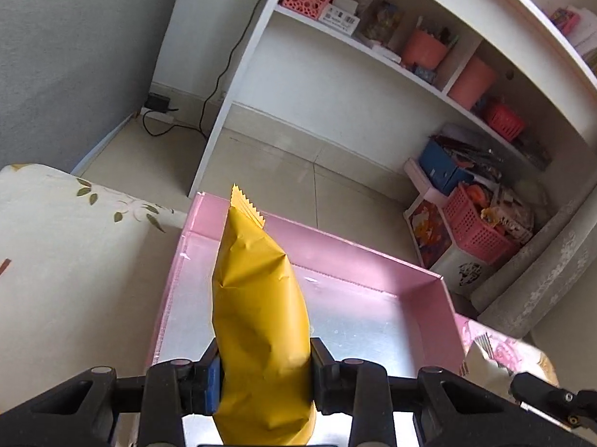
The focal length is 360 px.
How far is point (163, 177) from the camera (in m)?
0.810
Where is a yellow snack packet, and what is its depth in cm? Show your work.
Pixel: (259, 310)
Opposite edges: (212, 315), (307, 314)
Apparent size = √((307 − 212)² + (315 − 314)²) = 95 px
True size ≈ 3.3 cm
Distance from the camera = focal length × true size ÷ apparent size = 360 × 3.3 ÷ 95 = 12.5 cm
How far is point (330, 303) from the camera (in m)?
0.309
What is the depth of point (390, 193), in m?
1.213
